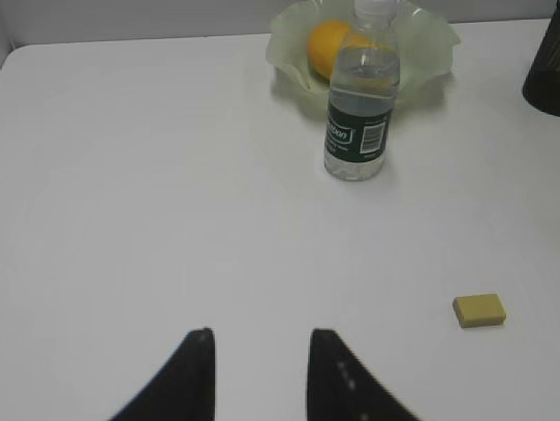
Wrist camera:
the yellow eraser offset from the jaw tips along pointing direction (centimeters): 24
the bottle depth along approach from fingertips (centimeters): 34
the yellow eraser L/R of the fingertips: right
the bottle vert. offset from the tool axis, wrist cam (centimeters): up by 4
